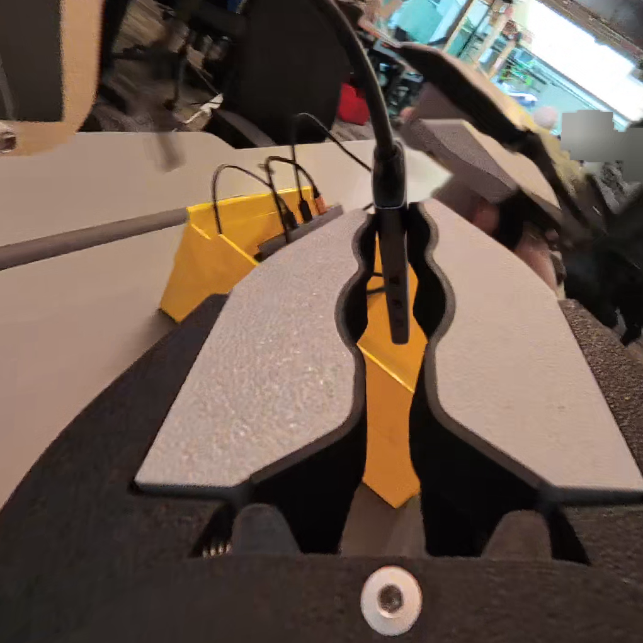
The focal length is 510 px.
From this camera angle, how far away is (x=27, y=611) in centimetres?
6.2

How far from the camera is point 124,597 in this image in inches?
2.26

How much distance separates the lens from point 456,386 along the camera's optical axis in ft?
0.252

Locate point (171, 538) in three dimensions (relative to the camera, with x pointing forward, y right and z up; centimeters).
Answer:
(6.5, -1.6, -2.4)

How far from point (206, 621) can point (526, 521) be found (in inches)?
1.38

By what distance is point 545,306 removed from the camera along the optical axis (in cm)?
8.8

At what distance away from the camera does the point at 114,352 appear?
0.413m

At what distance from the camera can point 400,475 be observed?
0.412 metres

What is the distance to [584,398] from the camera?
0.238 ft

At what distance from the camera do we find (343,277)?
0.100m

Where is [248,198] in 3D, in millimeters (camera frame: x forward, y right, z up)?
(478, -63, 119)

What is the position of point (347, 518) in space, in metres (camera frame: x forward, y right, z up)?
(0.404, 0.026, -0.141)

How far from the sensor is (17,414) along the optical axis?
0.345 m
